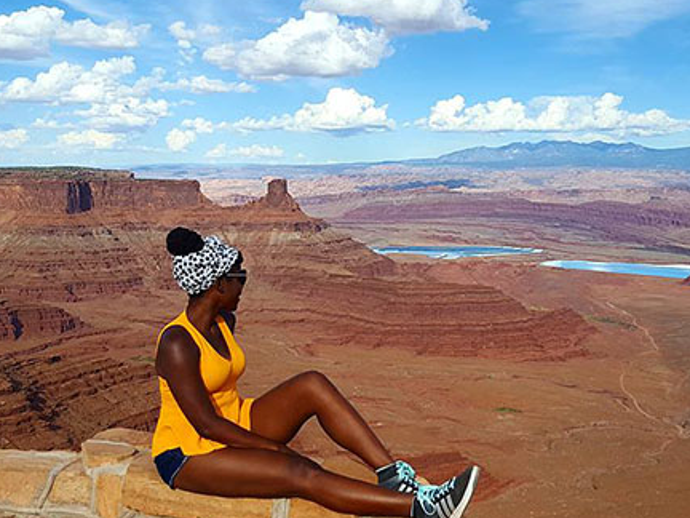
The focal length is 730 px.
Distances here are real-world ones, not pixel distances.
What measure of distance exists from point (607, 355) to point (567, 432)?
19188 millimetres

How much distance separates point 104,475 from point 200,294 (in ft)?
4.53

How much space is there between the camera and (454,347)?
46515mm

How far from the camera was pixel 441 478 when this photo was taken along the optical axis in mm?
23112

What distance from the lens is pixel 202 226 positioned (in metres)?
75.1

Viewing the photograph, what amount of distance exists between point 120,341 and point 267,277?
79.5 feet

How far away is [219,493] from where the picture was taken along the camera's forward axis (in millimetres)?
4507

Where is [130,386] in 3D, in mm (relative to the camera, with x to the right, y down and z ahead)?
(-8138, 4823, 28634)

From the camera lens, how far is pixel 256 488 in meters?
4.40

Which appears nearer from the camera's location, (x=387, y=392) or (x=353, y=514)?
(x=353, y=514)

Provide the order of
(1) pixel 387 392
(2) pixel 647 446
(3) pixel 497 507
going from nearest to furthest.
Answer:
1. (3) pixel 497 507
2. (2) pixel 647 446
3. (1) pixel 387 392

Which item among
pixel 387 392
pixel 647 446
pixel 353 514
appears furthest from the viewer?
pixel 387 392

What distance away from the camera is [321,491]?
4.25 meters

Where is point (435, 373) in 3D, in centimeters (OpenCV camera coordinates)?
(499, 629, 4039)

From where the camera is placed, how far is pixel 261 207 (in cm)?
7923

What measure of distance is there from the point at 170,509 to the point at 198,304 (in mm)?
1271

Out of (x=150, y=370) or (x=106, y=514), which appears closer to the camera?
(x=106, y=514)

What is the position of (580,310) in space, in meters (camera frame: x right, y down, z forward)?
(20.38, 4.50, 62.53)

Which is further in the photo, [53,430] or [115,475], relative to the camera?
[53,430]

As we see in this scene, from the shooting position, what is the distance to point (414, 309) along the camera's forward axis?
53.3 metres

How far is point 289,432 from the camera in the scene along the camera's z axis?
16.5ft

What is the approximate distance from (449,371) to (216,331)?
37.2 m

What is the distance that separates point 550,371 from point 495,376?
4.34 m
